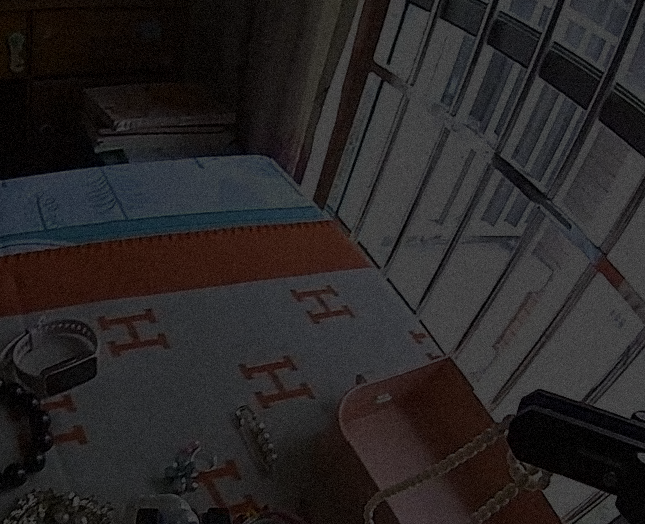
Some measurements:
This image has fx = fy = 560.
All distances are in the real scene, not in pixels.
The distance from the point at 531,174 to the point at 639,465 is 73.3 cm.
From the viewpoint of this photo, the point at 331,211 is 123.6 cm away.
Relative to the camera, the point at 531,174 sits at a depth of 81.0 cm.
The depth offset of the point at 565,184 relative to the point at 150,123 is -17.3 cm.
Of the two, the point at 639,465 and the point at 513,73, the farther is the point at 513,73.
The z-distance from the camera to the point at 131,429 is 33.9 cm.
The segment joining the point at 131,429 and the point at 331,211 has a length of 93.6 cm.
